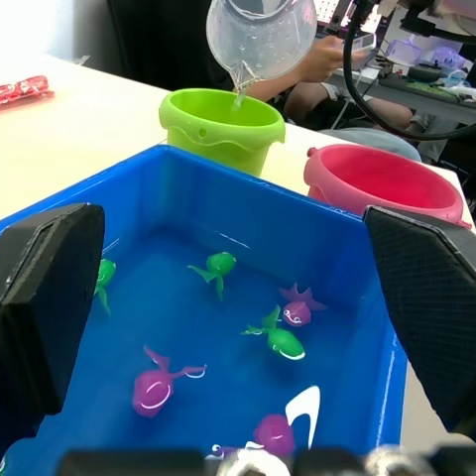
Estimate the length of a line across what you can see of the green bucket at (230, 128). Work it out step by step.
Real span ≈ 10.1 cm
Endpoints: (162, 103), (271, 143)
Apparent span = √((271 - 162)² + (143 - 103)²) = 116 px
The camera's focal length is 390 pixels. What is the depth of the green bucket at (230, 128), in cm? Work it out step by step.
Distance = focal length × real span / apparent span = 390 × 10.1 / 116 = 34.0 cm
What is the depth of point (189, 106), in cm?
36.7
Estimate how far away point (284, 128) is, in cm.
34.0
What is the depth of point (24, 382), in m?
0.062
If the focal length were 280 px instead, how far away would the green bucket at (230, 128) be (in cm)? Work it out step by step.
Distance = focal length × real span / apparent span = 280 × 10.1 / 116 = 24.4 cm
